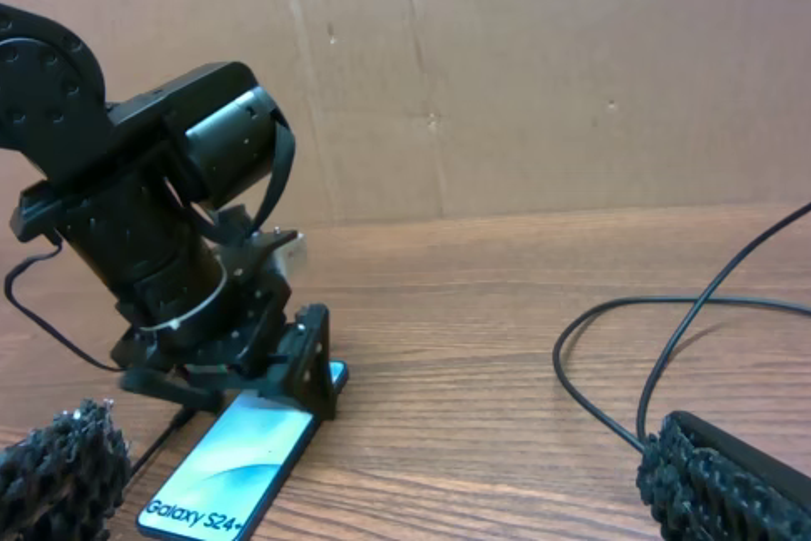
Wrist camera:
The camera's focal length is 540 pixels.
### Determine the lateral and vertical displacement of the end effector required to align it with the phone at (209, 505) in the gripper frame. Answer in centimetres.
Left: 11 cm / down: 20 cm.

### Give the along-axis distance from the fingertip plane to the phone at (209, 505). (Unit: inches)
Around 6 in.

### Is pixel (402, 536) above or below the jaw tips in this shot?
Below.

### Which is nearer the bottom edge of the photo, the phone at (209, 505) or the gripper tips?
The phone at (209, 505).

